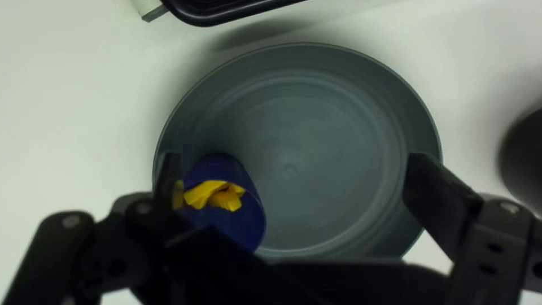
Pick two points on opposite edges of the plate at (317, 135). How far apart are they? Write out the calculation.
Real size ≈ 23.7 cm
Edges: (210, 72), (420, 234)
Apparent size = √((420 − 210)² + (234 − 72)²) = 265 px
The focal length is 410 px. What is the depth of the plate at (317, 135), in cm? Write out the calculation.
Depth = focal length × real size ÷ apparent size = 410 × 23.7 ÷ 265 = 36.7 cm
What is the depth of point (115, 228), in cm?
11.4
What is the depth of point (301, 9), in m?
0.349
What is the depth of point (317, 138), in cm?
38.1
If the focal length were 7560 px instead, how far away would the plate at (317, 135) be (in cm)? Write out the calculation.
Depth = focal length × real size ÷ apparent size = 7560 × 23.7 ÷ 265 = 676.1 cm
